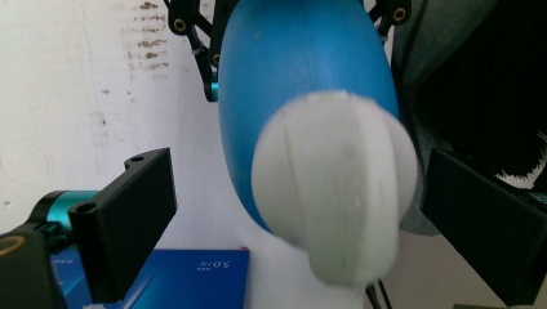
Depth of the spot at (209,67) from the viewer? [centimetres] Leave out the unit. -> 16.7
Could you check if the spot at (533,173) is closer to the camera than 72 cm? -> yes
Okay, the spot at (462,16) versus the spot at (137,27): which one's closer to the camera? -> spot at (137,27)
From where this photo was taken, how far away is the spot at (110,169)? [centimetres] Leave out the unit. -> 30.0
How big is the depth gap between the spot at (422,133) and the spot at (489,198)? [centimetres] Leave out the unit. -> 32.9
